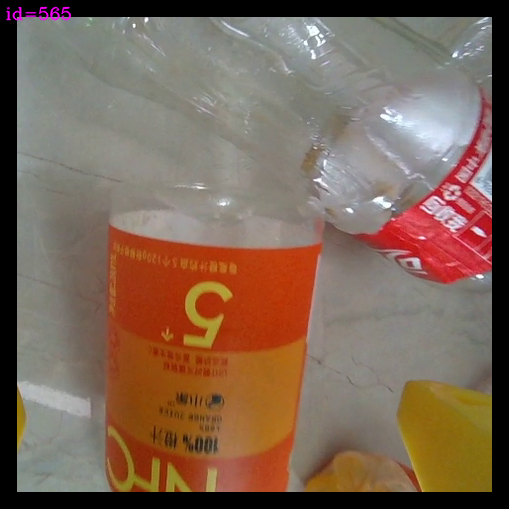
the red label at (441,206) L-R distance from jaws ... right by 6.8 centimetres
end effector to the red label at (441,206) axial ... 3.9 centimetres
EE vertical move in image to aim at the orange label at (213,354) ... up
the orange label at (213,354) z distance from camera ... 8.6 centimetres
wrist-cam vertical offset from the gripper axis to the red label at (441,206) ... up by 3.6 centimetres
